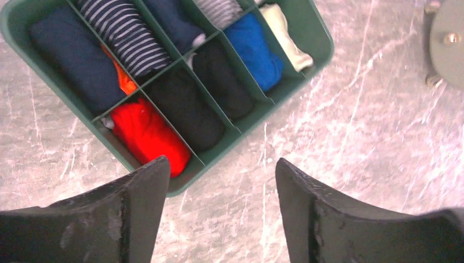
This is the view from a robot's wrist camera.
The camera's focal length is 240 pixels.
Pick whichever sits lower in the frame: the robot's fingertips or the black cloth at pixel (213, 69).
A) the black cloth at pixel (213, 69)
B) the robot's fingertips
B
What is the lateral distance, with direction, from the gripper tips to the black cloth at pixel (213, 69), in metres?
Left: 0.017 metres.
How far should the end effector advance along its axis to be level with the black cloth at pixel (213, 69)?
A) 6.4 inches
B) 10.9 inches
A
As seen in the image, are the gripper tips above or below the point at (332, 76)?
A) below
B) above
A
